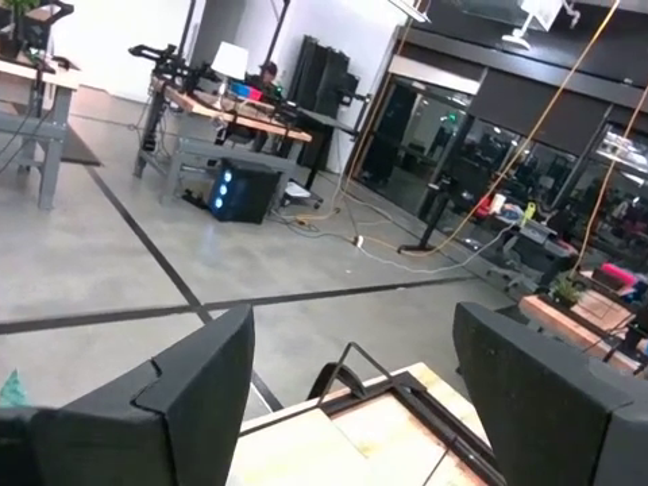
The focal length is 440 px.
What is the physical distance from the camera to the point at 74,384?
1.67m

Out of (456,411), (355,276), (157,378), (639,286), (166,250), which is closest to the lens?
(157,378)

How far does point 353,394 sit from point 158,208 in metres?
3.04

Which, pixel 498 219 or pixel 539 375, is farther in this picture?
pixel 498 219

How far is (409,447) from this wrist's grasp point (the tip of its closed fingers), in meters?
0.79

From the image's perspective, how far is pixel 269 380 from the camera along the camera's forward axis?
7.048 feet

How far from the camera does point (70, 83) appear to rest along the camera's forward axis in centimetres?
253.9

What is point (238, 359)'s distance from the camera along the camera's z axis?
0.287ft

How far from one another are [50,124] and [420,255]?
148.87 inches

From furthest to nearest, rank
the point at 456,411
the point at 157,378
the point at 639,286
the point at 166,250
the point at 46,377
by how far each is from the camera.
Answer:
the point at 166,250 → the point at 639,286 → the point at 46,377 → the point at 456,411 → the point at 157,378

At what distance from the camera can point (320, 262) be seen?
3.77 meters

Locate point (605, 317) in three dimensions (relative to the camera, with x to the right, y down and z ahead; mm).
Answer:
(1346, 360, 2107)

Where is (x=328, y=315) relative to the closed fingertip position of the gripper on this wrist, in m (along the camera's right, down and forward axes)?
(0.021, 0.475, 2.886)

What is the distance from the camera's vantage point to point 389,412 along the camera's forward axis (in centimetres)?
86.8

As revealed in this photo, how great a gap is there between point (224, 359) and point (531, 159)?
5420 millimetres

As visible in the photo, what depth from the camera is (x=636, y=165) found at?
445.5cm

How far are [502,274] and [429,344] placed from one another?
2.51 m

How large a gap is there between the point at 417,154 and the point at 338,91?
1.32 meters

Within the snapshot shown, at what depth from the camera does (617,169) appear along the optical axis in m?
4.53

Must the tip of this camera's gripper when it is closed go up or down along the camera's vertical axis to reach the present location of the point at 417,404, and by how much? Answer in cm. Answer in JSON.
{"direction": "down", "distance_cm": 31.5}

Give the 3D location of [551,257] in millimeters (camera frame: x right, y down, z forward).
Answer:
(2181, 137, 4234)

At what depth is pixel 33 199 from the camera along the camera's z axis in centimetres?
287.8

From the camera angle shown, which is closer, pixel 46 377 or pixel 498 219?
pixel 46 377

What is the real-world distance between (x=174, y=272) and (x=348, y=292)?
135.7cm

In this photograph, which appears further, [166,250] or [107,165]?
[107,165]

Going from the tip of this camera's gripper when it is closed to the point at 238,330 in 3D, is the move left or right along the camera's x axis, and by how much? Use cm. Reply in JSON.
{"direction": "left", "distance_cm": 2.5}

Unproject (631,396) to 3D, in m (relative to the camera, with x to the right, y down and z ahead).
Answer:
(0.043, 0.021, 0.061)
